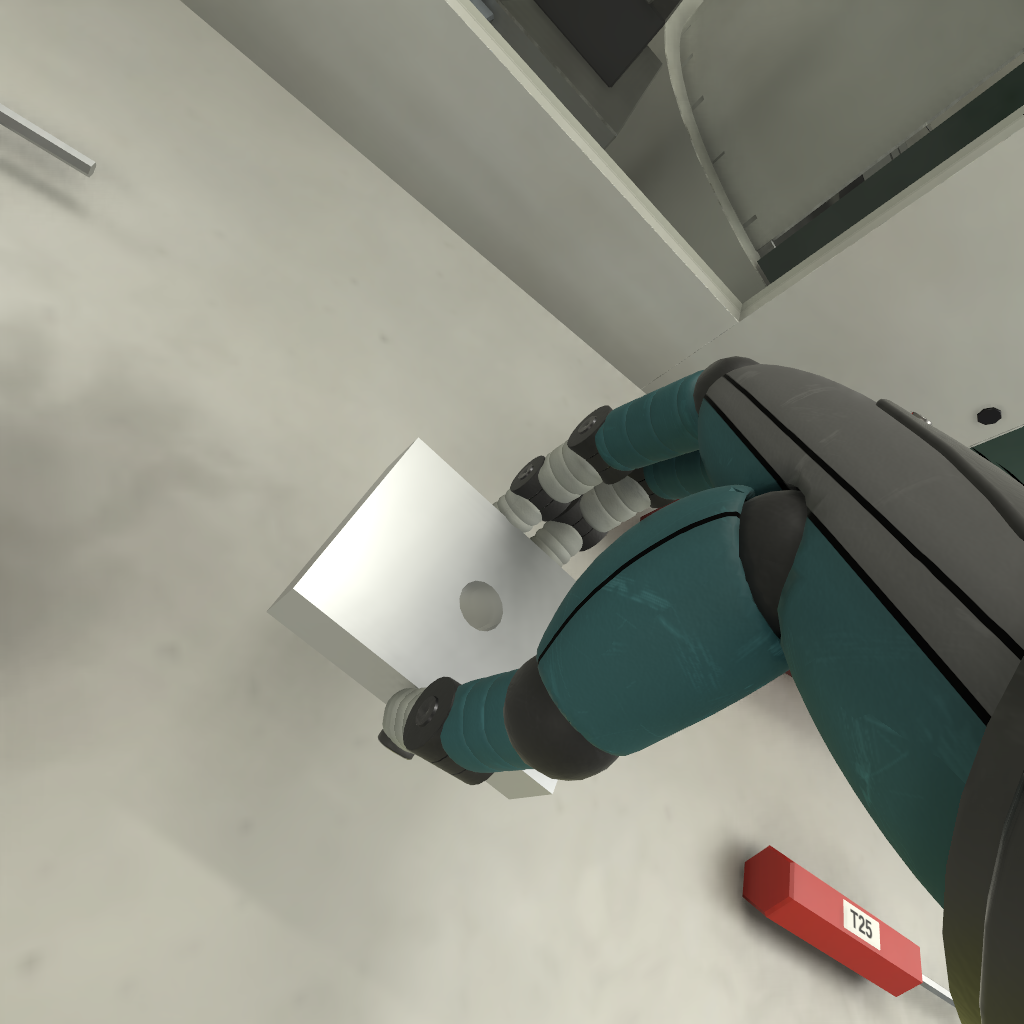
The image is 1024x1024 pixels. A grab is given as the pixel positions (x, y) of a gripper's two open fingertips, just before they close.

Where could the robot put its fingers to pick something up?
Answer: [[819, 991], [820, 875]]

